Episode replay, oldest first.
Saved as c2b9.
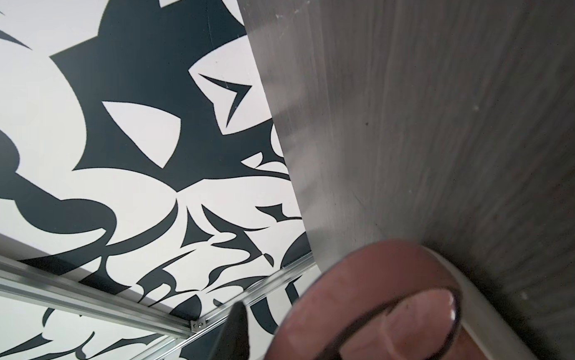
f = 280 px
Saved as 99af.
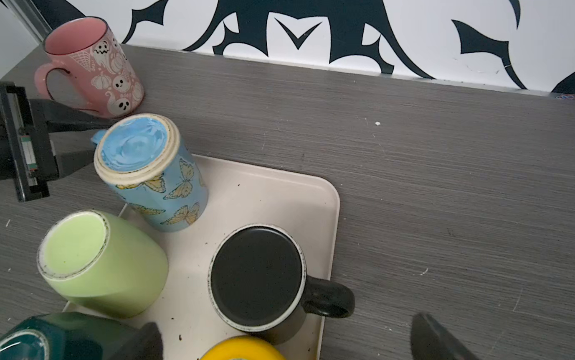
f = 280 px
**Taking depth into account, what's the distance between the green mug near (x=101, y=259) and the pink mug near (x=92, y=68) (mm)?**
281 mm.

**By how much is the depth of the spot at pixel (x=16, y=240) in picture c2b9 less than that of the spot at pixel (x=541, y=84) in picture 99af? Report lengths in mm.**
94 mm.

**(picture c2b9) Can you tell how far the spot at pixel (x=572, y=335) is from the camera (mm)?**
72 mm.

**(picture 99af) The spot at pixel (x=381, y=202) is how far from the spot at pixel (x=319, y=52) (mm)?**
307 mm.

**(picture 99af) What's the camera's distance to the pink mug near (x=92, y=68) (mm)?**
386 mm.

